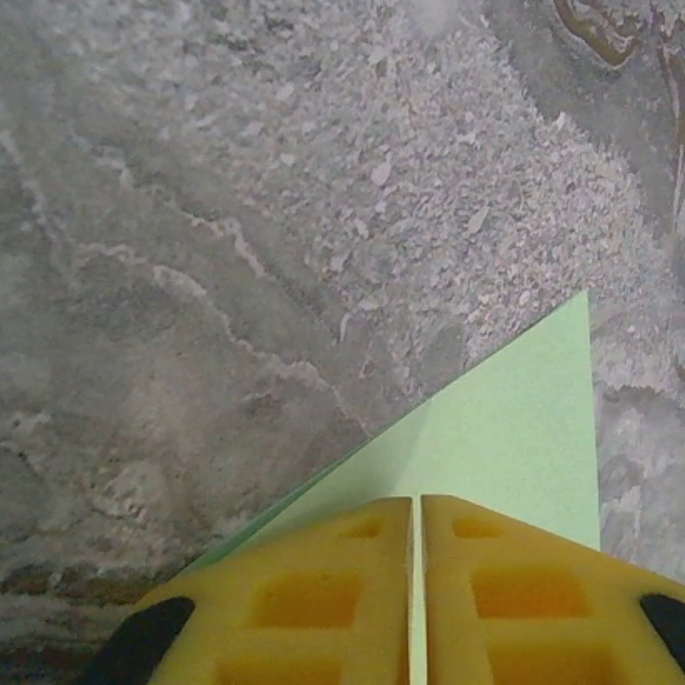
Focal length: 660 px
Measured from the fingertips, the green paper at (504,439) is 3.1 centimetres away.
